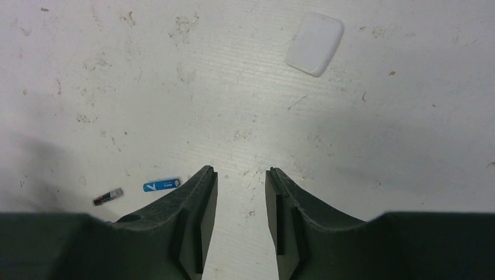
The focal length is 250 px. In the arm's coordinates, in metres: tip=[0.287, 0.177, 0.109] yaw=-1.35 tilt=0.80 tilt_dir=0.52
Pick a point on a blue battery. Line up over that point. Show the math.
Blue battery: at (153, 186)
Going straight down, the gripper lands at: (272, 146)
Error right in the image ≈ -0.131 m
Error up in the image ≈ -0.050 m
Image right, in the arm's axes = (cos(yaw), sin(yaw)) = (cos(-1.35), sin(-1.35)) = (0.219, -0.976)
Image up, in the arm's axes = (-sin(yaw), cos(yaw)) = (0.976, 0.219)
Move = error right × image right + error up × image up = -0.131 × (0.219, -0.976) + (-0.050) × (0.976, 0.219) = (-0.077, 0.117) m
Target = tip + move = (0.287, 0.177) + (-0.077, 0.117) = (0.210, 0.294) m
Length of the move = √((-0.077)² + 0.117²) = 0.140 m
Lined up before moving (within 0.02 m)? 0.140 ≥ 0.02, so no
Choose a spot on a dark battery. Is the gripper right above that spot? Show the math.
Dark battery: at (115, 193)
Going straight down, the gripper lands at: (272, 146)
Error right in the image ≈ -0.186 m
Error up in the image ≈ -0.065 m
Image right, in the arm's axes = (cos(yaw), sin(yaw)) = (cos(-1.35), sin(-1.35)) = (0.219, -0.976)
Image up, in the arm's axes = (-sin(yaw), cos(yaw)) = (0.976, 0.219)
Move = error right × image right + error up × image up = -0.186 × (0.219, -0.976) + (-0.065) × (0.976, 0.219) = (-0.104, 0.167) m
Target = tip + move = (0.287, 0.177) + (-0.104, 0.167) = (0.183, 0.344) m
Length of the move = √((-0.104)² + 0.167²) = 0.197 m
Lined up (within 0.02 m)? 0.197 ≥ 0.02, so no
